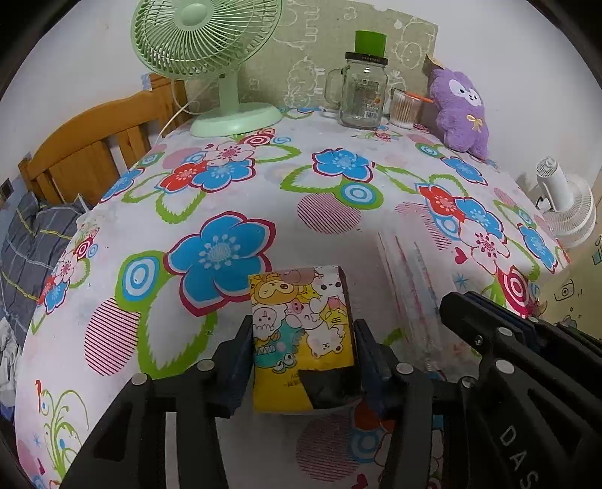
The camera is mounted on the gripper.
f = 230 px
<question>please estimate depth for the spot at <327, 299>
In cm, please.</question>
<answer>11.1 centimetres.</answer>
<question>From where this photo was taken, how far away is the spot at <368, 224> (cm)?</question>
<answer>18.3 centimetres.</answer>
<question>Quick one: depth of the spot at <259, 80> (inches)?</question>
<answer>15.0 inches.</answer>
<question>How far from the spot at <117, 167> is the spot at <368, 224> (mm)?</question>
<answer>746 millimetres.</answer>
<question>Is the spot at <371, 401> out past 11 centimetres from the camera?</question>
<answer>No.</answer>
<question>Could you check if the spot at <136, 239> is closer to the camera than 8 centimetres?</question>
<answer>No.</answer>
